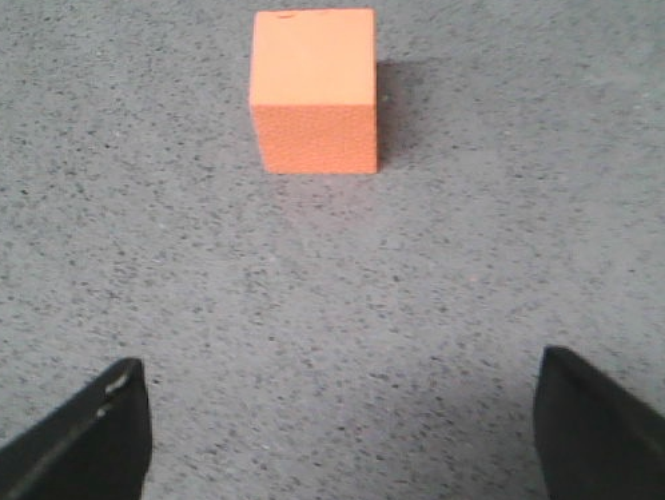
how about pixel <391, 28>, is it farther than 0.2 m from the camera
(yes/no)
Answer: yes
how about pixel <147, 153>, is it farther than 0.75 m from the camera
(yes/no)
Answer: no
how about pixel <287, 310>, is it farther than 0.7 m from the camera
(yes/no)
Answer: no
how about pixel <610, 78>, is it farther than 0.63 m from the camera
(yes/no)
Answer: no
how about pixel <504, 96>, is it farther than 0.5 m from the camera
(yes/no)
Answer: no
